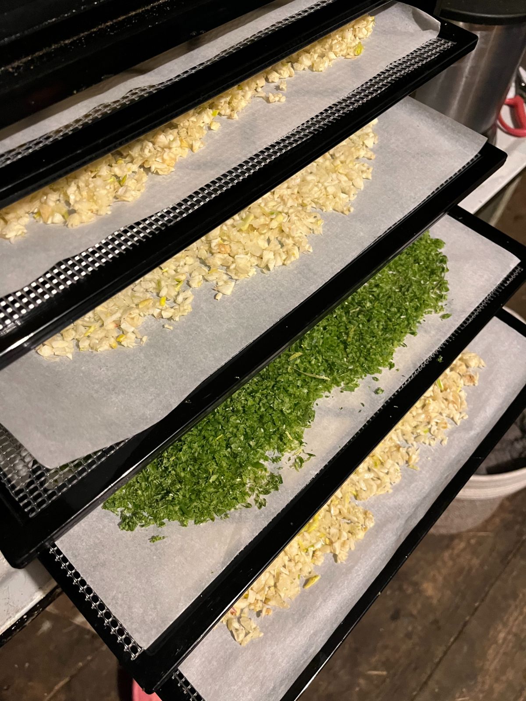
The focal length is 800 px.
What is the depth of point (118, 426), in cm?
42.6
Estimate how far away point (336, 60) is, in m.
0.486
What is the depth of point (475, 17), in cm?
59.0
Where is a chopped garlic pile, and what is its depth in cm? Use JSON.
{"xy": [228, 252], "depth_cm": 49.0}
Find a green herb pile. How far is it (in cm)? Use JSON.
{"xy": [283, 399], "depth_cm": 55.8}
